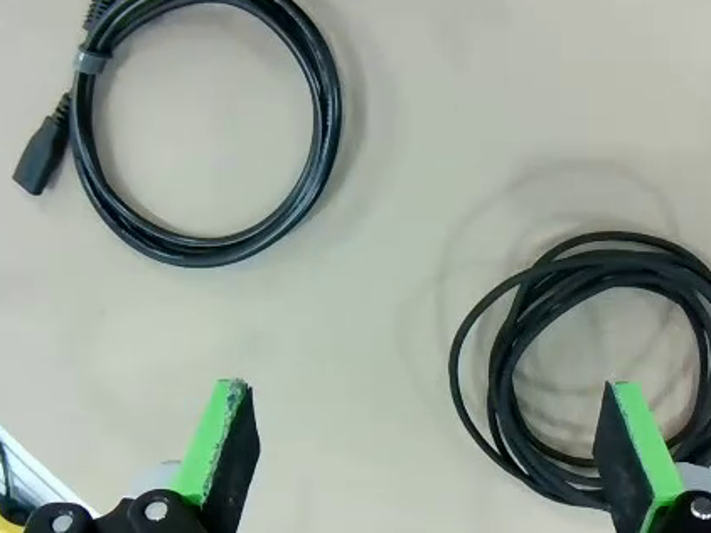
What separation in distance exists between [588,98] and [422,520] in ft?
0.780

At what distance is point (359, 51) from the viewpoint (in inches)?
11.01

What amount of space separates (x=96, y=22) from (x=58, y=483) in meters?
0.503

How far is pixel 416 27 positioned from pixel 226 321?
0.589 feet

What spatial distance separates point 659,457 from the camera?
10.1cm

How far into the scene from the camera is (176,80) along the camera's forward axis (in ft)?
1.002

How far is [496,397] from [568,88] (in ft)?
0.489

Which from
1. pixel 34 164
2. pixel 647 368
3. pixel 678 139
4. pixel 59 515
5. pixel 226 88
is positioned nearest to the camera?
pixel 59 515

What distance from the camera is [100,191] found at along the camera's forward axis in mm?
316

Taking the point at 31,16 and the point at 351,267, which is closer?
the point at 351,267

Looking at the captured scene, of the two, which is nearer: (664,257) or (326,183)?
(664,257)

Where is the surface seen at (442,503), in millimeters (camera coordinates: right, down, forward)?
(46, 129, 312)

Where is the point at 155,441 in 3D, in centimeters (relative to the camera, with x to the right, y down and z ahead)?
(-12.4, 10.6, 35.1)

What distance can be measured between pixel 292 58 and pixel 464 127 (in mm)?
91

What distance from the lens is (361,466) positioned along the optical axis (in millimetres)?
320

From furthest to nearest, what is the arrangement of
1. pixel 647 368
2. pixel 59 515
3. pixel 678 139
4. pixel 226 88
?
pixel 226 88 → pixel 647 368 → pixel 678 139 → pixel 59 515

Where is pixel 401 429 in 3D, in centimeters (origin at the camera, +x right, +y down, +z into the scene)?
(2.4, 8.5, 31.0)

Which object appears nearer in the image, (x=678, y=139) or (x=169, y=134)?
(x=678, y=139)

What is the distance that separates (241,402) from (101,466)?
29.7 centimetres

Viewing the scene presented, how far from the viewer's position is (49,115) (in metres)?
0.329

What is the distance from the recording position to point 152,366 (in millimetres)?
341

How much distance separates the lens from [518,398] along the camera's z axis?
11.48 inches

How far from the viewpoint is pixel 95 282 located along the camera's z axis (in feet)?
1.118
